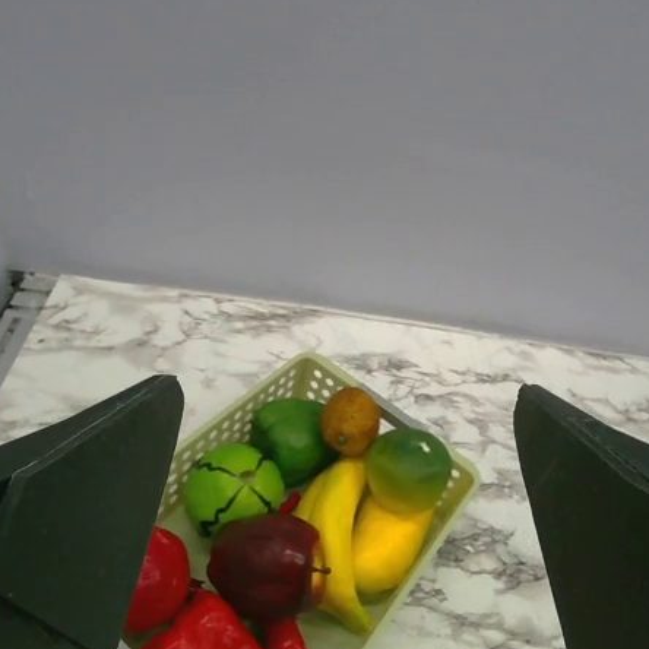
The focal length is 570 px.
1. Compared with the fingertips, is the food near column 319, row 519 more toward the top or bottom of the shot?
bottom
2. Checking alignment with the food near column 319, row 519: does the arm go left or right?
left
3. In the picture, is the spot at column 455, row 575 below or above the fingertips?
below
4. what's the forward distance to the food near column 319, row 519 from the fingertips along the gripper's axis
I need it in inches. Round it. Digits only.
4
